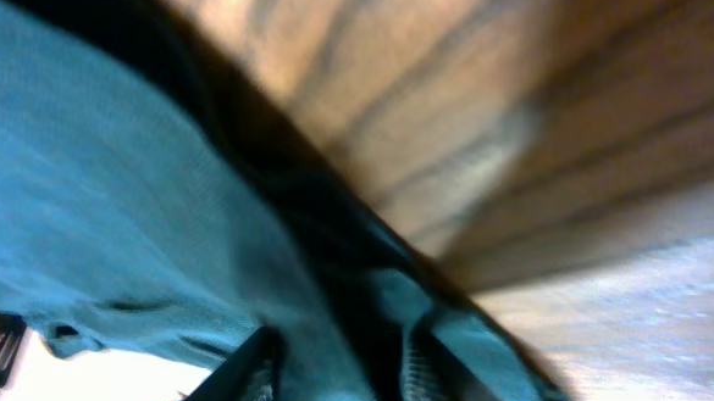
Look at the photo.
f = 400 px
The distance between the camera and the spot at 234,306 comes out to 93 millimetres.
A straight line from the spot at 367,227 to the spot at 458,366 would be 30 millimetres long.
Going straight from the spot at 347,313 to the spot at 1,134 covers 77 millimetres.
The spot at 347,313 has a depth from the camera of 79 millimetres.
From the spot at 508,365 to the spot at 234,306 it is 65 millimetres.
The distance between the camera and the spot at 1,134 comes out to 74 millimetres.
